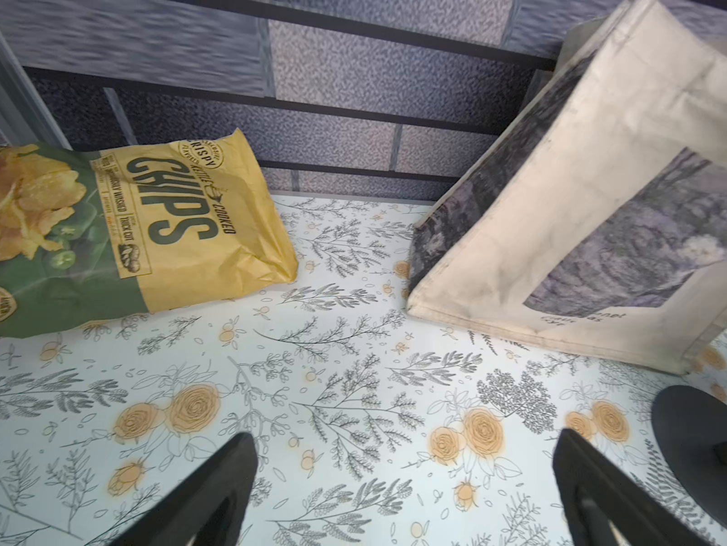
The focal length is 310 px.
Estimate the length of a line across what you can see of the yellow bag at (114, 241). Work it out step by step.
Actual span ≈ 15.9 cm
Endpoints: (95, 152), (130, 313)
Span in the image = √((130 − 95)² + (313 − 152)²) = 165 px
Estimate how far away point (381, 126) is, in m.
0.444
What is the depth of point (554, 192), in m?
0.273
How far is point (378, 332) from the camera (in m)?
0.339
